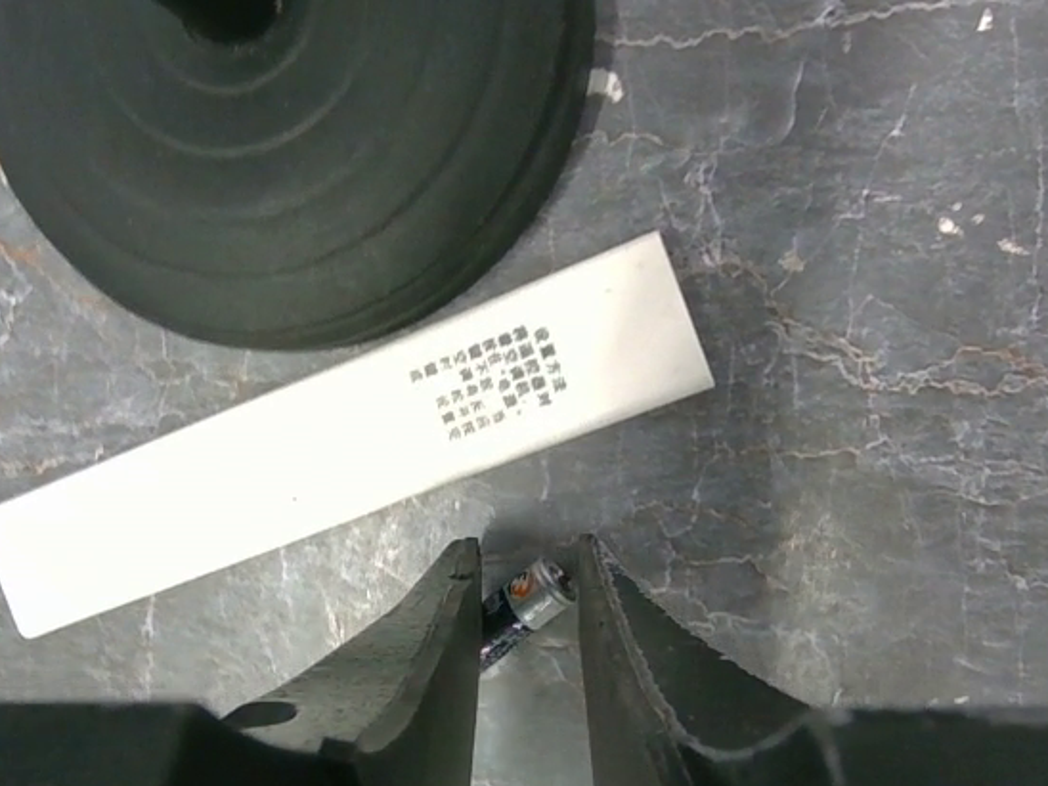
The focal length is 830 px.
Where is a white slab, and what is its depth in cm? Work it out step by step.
Location: (341, 444)
Edges: (317, 376), (368, 514)
Size in pixels = √((368 − 317)² + (514 − 376)²) = 147 px
True size ≈ 2.8 cm
Distance from the camera = focal length × true size / size in pixels = 830 × 2.8 / 147 = 15.8 cm
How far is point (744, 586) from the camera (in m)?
0.150
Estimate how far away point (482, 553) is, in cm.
15.7
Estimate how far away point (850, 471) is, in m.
0.144
